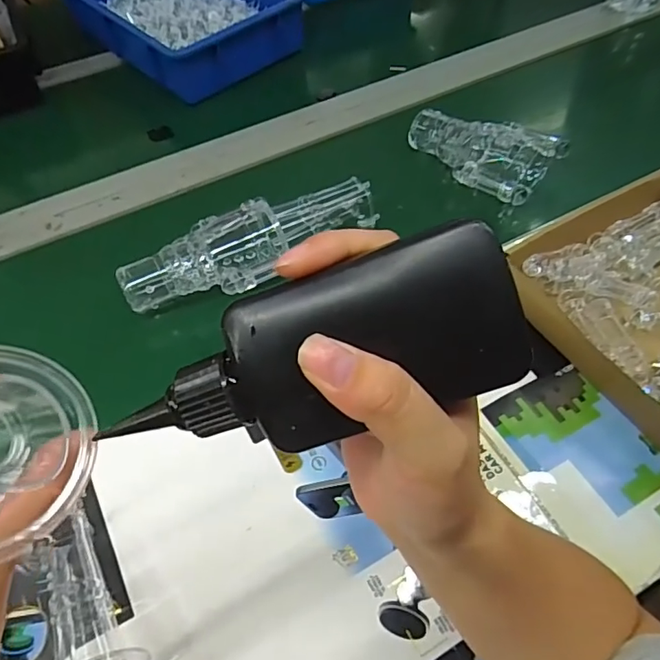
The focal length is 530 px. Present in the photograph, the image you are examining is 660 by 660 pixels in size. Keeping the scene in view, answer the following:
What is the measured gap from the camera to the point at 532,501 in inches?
17.37

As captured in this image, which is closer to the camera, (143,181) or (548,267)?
(548,267)

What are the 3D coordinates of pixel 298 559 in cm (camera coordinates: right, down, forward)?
(-2.6, 18.4, 42.2)

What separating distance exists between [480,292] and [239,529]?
35.3cm

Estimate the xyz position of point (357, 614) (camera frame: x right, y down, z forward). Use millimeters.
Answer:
(21, 215, 400)

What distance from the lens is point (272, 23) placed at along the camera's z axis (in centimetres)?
83.2

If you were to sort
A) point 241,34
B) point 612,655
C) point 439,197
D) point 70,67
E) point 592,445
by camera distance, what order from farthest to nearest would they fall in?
point 70,67 → point 241,34 → point 439,197 → point 592,445 → point 612,655

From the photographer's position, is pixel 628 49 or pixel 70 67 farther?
pixel 628 49

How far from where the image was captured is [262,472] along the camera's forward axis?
46.1 centimetres

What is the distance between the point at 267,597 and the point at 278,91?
83.1 cm

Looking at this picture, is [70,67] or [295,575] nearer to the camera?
[295,575]

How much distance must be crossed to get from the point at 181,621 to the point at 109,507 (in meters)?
0.12

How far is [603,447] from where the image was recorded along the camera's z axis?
472 millimetres

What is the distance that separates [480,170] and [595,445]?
1.177 ft

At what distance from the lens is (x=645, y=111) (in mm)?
1276

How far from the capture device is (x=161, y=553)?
17.00 inches

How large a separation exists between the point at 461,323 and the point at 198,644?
1.174 ft

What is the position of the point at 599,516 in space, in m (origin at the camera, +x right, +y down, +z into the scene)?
(0.222, 0.154, 0.435)

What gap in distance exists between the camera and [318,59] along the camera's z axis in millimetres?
975

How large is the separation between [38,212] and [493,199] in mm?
588

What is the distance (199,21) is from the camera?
2.935 ft

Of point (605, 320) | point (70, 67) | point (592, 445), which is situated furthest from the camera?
point (70, 67)

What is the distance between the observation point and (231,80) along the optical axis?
2.804 ft
